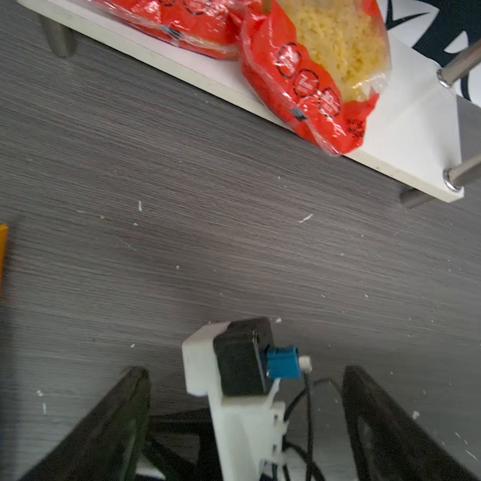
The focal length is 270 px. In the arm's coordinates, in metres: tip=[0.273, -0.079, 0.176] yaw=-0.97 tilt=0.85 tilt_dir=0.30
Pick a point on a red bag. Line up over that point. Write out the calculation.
Red bag: at (192, 24)
Spot straight below the gripper: (208, 367)
Offset right in the image ≈ -0.021 m
Offset up in the image ≈ 0.236 m
Image right, in the arm's axes = (cos(yaw), sin(yaw)) = (cos(-0.97), sin(-0.97)) = (0.565, -0.825)
Image up, in the arm's axes = (-sin(yaw), cos(yaw)) = (0.825, 0.565)
Move = offset right × image right + offset up × image up = -0.021 × (0.565, -0.825) + 0.236 × (0.825, 0.565) = (0.183, 0.151) m
Goal = tip + move = (0.273, -0.079) + (0.183, 0.151) = (0.456, 0.072) m
Length of the move = √(0.183² + 0.151²) = 0.237 m
Lined up before moving (within 0.02 m)? 0.237 ≥ 0.02, so no
